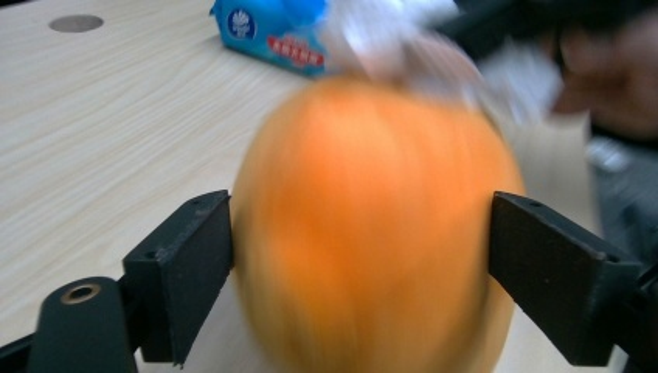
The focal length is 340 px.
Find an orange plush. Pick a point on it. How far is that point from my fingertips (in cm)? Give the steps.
Where the fingertips would meet: pixel (357, 209), depth ≈ 11.4 cm
Orange plush: pixel (377, 165), depth ≈ 9.8 cm
Ahead = object depth - fingertip depth = 9.8 - 11.4 = -1.6 cm
Right of the fingertips ≈ 0.5 cm
Down from the fingertips ≈ -1.4 cm
Straight-line distance = √(ahead² + right² + down²) = √((-1.6)² + 0.5² + (-1.4)²) = 2.2 cm
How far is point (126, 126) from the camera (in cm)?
25.1
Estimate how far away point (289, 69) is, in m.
0.34
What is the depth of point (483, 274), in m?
0.09
